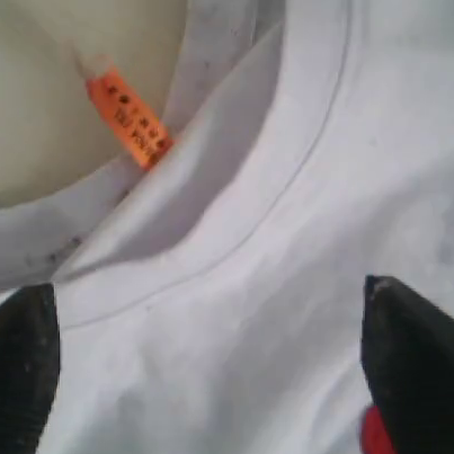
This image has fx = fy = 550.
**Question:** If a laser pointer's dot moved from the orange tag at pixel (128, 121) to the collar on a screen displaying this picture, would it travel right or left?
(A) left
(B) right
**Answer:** B

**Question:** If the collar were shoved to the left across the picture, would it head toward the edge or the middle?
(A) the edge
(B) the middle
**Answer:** B

